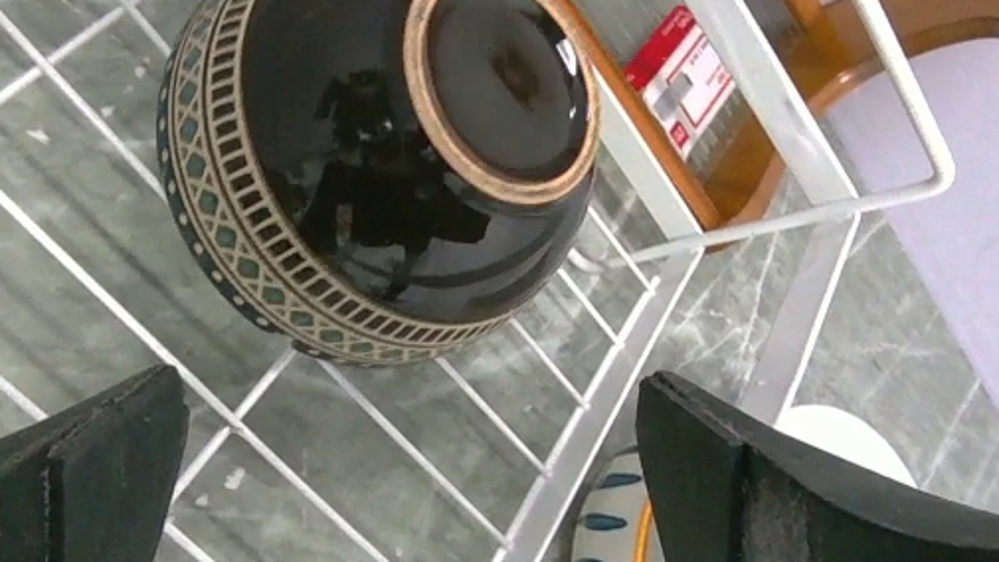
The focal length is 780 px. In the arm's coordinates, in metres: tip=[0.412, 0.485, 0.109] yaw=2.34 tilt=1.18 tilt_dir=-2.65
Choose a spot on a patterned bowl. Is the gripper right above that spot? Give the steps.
Patterned bowl: at (378, 101)
Spot straight below the gripper: (246, 404)
Gap right in the picture ~ -0.013 m, ignoring height (the point only appears right of the landing spot because of the viewpoint)
Gap up in the picture ~ 0.051 m
Picture right, in the arm's axes = (cos(yaw), sin(yaw)) = (cos(2.34), sin(2.34)) = (-0.696, 0.718)
Picture up, in the arm's axes = (-sin(yaw), cos(yaw)) = (-0.718, -0.696)
Move = gap right * picture right + gap up * picture up = -0.013 * (-0.696, 0.718) + 0.051 * (-0.718, -0.696) = (-0.028, -0.045) m
New position = tip + move = (0.412, 0.485) + (-0.028, -0.045) = (0.384, 0.440) m
Length of the move = sqrt((-0.028)**2 + (-0.045)**2) = 0.053 m
Lined up (within 0.02 m)? 0.053 >= 0.02, so no
